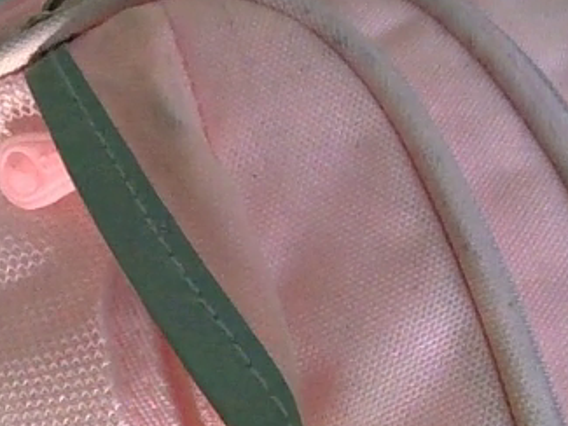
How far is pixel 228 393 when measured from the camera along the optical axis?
7.7 cm

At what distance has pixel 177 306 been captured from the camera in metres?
0.083

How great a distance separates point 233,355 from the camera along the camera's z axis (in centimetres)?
8.0

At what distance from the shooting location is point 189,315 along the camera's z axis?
0.083 m

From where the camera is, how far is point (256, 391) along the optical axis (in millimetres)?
77
